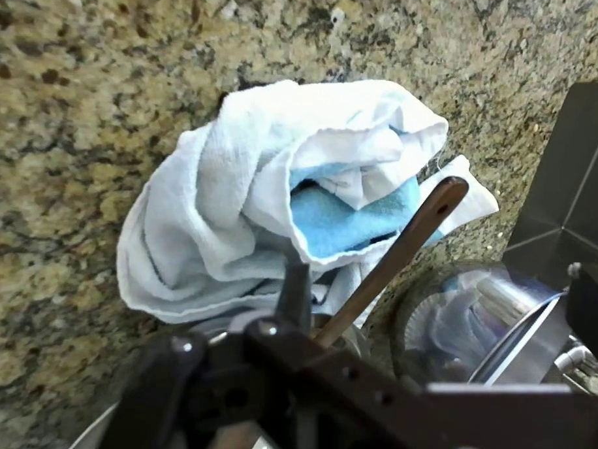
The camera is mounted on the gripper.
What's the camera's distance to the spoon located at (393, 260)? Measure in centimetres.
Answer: 28.9
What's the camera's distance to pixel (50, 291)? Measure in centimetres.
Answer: 27.9
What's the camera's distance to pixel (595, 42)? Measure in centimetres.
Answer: 48.2
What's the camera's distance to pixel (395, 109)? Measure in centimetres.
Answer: 30.9
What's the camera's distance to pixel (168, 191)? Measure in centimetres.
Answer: 25.8
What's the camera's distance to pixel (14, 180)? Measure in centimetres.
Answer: 24.0
